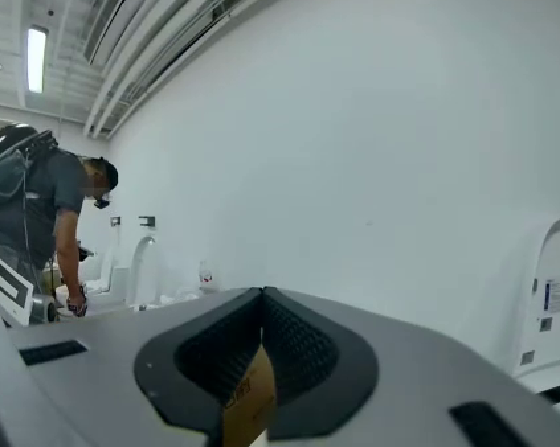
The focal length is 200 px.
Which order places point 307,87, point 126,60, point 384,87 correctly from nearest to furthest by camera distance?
1. point 384,87
2. point 307,87
3. point 126,60

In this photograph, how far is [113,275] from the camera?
1.60 meters

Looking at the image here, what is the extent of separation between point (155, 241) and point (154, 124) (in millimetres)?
1366

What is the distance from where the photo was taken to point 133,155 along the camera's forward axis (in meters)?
2.04

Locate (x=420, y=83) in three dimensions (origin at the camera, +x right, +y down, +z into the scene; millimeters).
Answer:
(556, -514, 573)

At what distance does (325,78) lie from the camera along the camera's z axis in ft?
2.54

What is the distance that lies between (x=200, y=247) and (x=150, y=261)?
14.42 inches

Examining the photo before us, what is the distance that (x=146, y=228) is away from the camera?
69.68 inches

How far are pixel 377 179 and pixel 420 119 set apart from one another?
279mm

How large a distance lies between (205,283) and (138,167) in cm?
176.2

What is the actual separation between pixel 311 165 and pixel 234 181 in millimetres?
468

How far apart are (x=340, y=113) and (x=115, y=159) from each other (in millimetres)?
3378

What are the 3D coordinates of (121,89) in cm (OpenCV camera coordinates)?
(-184.9, -150.5, 159.1)

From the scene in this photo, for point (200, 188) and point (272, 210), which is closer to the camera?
point (272, 210)

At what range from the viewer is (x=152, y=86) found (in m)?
1.63

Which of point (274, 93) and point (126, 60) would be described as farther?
point (126, 60)

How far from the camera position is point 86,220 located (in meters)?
2.52

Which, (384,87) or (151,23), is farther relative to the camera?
(151,23)

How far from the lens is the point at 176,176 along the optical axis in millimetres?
1436

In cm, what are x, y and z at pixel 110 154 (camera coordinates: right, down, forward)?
(-296.3, -112.7, 267.4)

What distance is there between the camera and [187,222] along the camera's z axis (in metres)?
1.36

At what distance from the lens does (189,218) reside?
1.34m

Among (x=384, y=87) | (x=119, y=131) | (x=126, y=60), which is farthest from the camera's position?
(x=119, y=131)
